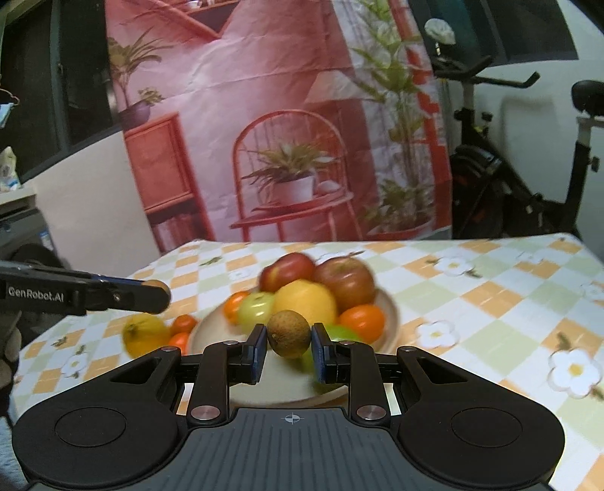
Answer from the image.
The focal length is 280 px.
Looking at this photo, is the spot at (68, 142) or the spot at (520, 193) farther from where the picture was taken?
The spot at (68, 142).
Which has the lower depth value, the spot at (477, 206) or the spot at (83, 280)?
The spot at (83, 280).
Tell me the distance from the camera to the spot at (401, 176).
About 111.0 centimeters.
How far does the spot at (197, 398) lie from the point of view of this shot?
About 6.3 centimeters.
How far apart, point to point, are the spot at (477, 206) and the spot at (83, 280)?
About 149.7 centimeters.
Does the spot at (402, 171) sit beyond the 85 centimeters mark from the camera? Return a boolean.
True
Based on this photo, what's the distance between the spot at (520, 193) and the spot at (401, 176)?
About 53.3 centimeters.
